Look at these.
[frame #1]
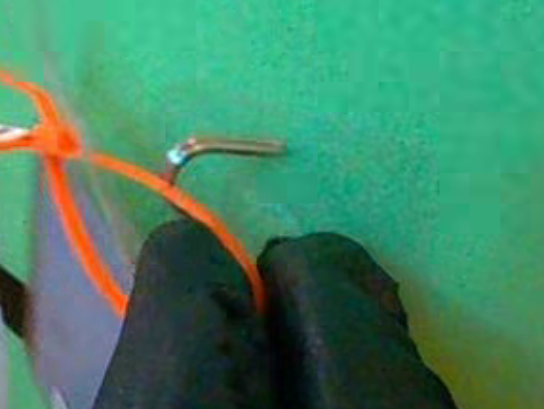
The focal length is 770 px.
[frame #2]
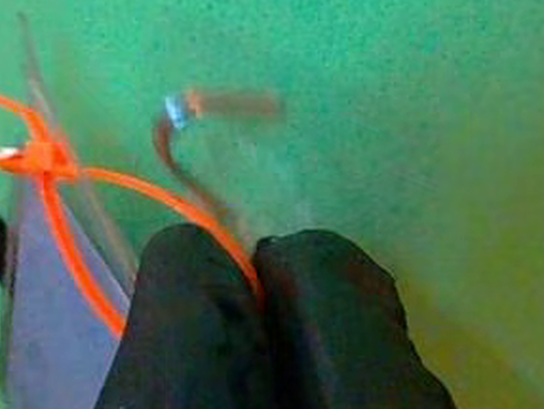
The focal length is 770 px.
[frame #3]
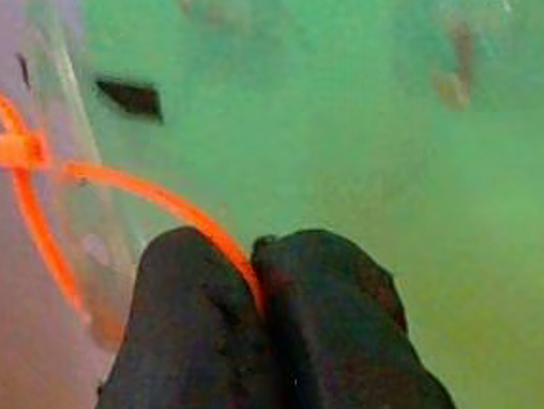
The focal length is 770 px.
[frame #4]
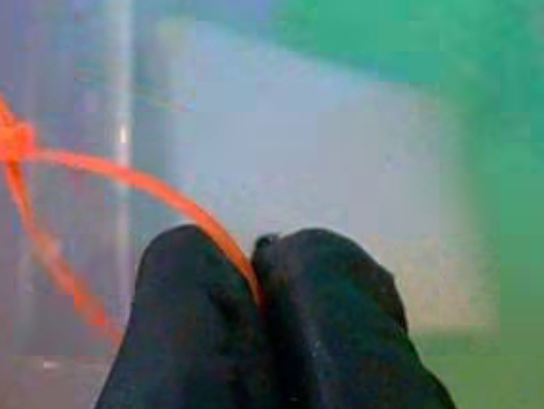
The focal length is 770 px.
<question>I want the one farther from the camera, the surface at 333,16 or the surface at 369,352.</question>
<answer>surface at 333,16</answer>
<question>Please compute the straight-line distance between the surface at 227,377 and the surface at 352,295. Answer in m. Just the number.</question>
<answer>0.019</answer>
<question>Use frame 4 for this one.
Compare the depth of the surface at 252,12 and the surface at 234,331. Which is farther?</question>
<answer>surface at 252,12</answer>
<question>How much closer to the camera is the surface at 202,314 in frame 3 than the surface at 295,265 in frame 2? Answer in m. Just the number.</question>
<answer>0.024</answer>
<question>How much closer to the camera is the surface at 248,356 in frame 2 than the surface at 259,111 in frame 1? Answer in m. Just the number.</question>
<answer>0.025</answer>
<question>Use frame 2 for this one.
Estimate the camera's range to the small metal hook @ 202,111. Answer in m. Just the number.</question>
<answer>0.108</answer>
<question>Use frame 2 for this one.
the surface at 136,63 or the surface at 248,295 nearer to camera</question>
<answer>surface at 248,295</answer>
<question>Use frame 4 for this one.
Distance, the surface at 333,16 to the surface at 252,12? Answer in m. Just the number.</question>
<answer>0.034</answer>
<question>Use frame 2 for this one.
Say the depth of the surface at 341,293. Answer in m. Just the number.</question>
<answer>0.090</answer>
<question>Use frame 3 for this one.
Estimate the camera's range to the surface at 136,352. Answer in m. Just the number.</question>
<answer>0.069</answer>
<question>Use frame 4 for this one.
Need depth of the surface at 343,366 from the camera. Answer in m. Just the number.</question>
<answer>0.068</answer>
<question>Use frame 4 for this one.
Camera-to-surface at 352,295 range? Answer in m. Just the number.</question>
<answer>0.078</answer>
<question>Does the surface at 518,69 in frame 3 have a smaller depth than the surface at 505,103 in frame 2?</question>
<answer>no</answer>
